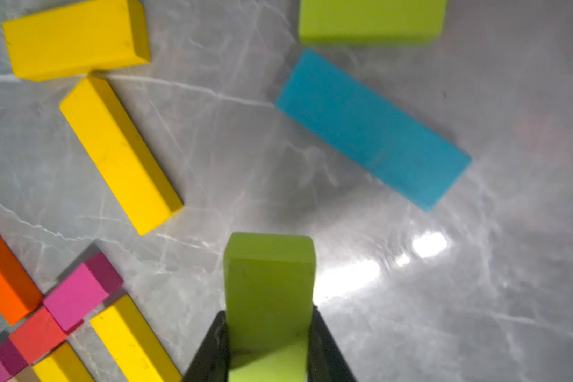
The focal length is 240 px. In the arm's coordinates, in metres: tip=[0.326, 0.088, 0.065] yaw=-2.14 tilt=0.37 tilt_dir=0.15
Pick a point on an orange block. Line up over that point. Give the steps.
Orange block: at (9, 286)
Spot straight below the gripper: (259, 323)
Offset right in the picture ≈ -0.218 m
Offset up in the picture ≈ -0.041 m, after correcting for the viewing angle (in raw pixels, the point is above the landing spot)
Picture right, in the arm's axes = (cos(yaw), sin(yaw)) = (cos(-2.14), sin(-2.14)) = (-0.539, -0.842)
Picture up, in the arm's axes = (-sin(yaw), cos(yaw)) = (0.842, -0.539)
Move = offset right × picture right + offset up × picture up = -0.218 × (-0.539, -0.842) + (-0.041) × (0.842, -0.539) = (0.083, 0.206) m
Goal = tip + move = (0.326, 0.088) + (0.083, 0.206) = (0.409, 0.294) m
Length of the move = √(0.083² + 0.206²) = 0.222 m
Lined up already (within 0.02 m)? 0.222 ≥ 0.02, so no
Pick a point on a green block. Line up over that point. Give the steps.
Green block: at (347, 14)
Spot straight below the gripper: (259, 323)
Offset right in the picture ≈ 0.029 m
Offset up in the picture ≈ 0.120 m
Picture right, in the arm's axes = (cos(yaw), sin(yaw)) = (cos(-2.14), sin(-2.14)) = (-0.539, -0.842)
Picture up, in the arm's axes = (-sin(yaw), cos(yaw)) = (0.842, -0.539)
Move = offset right × picture right + offset up × picture up = 0.029 × (-0.539, -0.842) + 0.120 × (0.842, -0.539) = (0.085, -0.089) m
Goal = tip + move = (0.326, 0.088) + (0.085, -0.089) = (0.411, -0.001) m
Length of the move = √(0.085² + (-0.089)²) = 0.123 m
Lined up already (within 0.02 m)? 0.123 ≥ 0.02, so no
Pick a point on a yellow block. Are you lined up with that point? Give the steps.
Yellow block: at (100, 121)
Spot straight below the gripper: (259, 323)
Offset right in the picture ≈ -0.108 m
Offset up in the picture ≈ 0.078 m
Picture right, in the arm's axes = (cos(yaw), sin(yaw)) = (cos(-2.14), sin(-2.14)) = (-0.539, -0.842)
Picture up, in the arm's axes = (-sin(yaw), cos(yaw)) = (0.842, -0.539)
Move = offset right × picture right + offset up × picture up = -0.108 × (-0.539, -0.842) + 0.078 × (0.842, -0.539) = (0.124, 0.049) m
Goal = tip + move = (0.326, 0.088) + (0.124, 0.049) = (0.450, 0.137) m
Length of the move = √(0.124² + 0.049²) = 0.133 m
Lined up (within 0.02 m)? 0.133 ≥ 0.02, so no
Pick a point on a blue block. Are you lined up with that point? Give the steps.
Blue block: at (398, 149)
Spot straight below the gripper: (259, 323)
Offset right in the picture ≈ 0.056 m
Offset up in the picture ≈ 0.065 m
Picture right, in the arm's axes = (cos(yaw), sin(yaw)) = (cos(-2.14), sin(-2.14)) = (-0.539, -0.842)
Picture up, in the arm's axes = (-sin(yaw), cos(yaw)) = (0.842, -0.539)
Move = offset right × picture right + offset up × picture up = 0.056 × (-0.539, -0.842) + 0.065 × (0.842, -0.539) = (0.025, -0.082) m
Goal = tip + move = (0.326, 0.088) + (0.025, -0.082) = (0.351, 0.006) m
Length of the move = √(0.025² + (-0.082)²) = 0.086 m
Lined up (within 0.02 m)? 0.086 ≥ 0.02, so no
